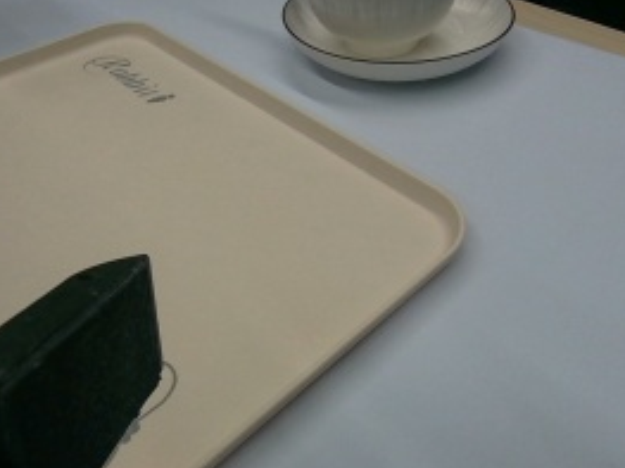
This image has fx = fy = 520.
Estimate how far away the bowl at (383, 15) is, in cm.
36.6
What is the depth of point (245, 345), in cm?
22.8
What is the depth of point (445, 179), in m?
0.31
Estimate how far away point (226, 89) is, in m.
0.38
